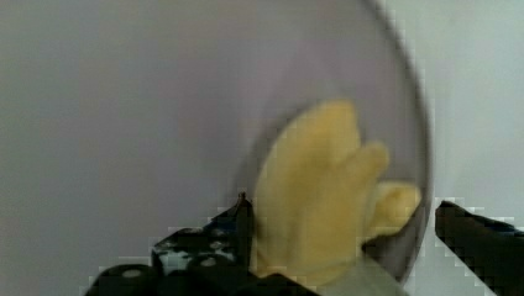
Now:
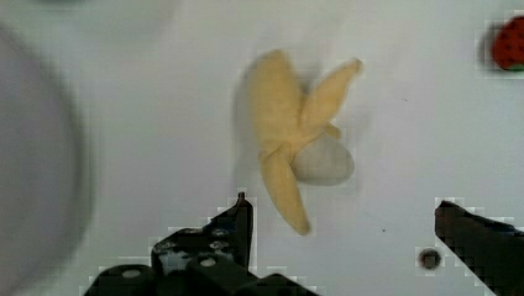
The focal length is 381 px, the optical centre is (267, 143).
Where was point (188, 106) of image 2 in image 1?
out of view
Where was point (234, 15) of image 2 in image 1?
out of view
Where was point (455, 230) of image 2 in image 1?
on the gripper
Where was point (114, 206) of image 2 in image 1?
out of view
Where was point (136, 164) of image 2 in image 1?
out of view
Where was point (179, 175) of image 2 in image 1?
out of view
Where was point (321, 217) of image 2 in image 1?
out of view
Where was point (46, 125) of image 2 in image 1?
out of view
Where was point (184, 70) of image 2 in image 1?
out of view
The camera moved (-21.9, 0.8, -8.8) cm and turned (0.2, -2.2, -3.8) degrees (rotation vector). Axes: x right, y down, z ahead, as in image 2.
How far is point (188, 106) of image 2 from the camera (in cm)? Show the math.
Same point in image 1: out of view, so can't triangulate
Estimated depth ≈ 27.9 cm
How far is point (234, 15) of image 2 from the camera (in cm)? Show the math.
Same point in image 1: out of view, so can't triangulate
Estimated depth ≈ 28.1 cm
